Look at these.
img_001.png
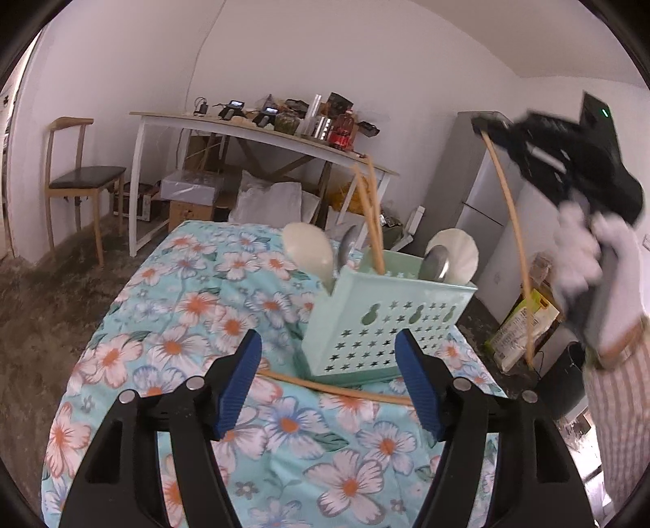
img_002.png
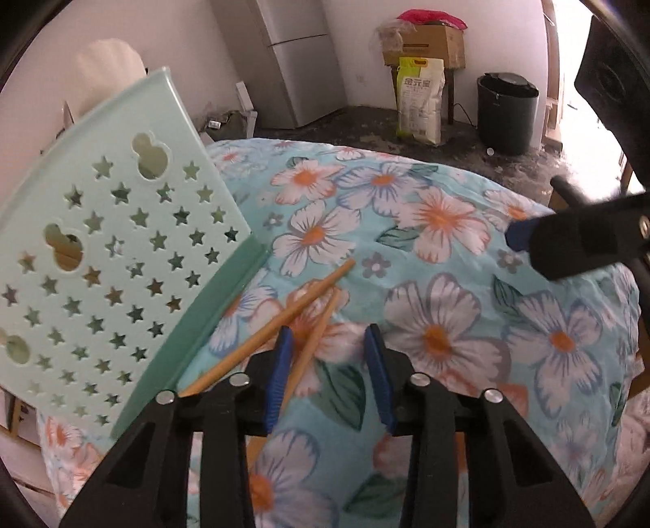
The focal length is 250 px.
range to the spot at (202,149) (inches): 4
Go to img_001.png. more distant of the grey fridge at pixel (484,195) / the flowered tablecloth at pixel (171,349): grey fridge
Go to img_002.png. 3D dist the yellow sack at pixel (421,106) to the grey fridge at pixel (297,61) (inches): 38
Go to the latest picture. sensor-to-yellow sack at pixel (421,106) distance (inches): 40
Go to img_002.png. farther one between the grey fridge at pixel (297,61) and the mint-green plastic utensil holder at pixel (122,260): grey fridge
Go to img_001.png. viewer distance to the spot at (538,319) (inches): 42
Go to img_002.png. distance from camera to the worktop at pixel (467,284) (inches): 5
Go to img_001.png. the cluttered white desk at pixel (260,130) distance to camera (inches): 31
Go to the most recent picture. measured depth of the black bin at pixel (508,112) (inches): 31
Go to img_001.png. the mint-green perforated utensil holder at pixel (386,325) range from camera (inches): 9
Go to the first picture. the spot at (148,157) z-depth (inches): 56
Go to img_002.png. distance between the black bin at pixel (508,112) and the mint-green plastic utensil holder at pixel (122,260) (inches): 57
